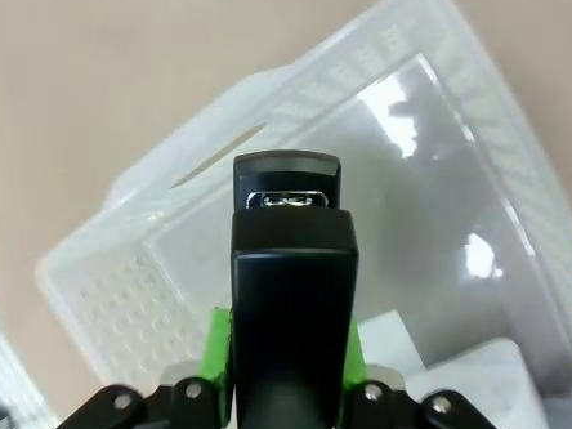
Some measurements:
### Let me know the depth of the black stapler at (291, 267). Use a full sentence.
Along the camera's viewing axis, the black stapler at (291, 267) is 95mm out.

### Kindly provide the distance between the black stapler at (291, 267) and the surface at (505, 8). Use a full sentence.
The actual distance between the black stapler at (291, 267) and the surface at (505, 8) is close to 178mm.

### the depth at the surface at (316, 235)? Use a full sentence.
Seen from the camera, the surface at (316, 235) lies at a depth of 99mm.

